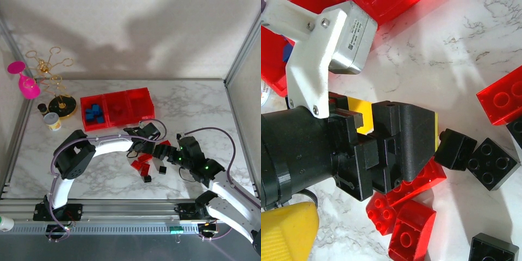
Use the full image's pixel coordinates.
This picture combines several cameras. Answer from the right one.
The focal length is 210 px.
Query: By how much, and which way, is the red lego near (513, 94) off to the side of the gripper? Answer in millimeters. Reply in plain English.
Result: The left/right gap between the gripper fingers and the red lego near (513, 94) measures 71 mm to the right.
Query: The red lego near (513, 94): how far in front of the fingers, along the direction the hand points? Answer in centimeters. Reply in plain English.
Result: The approach-axis offset between the TCP and the red lego near (513, 94) is 10 cm.
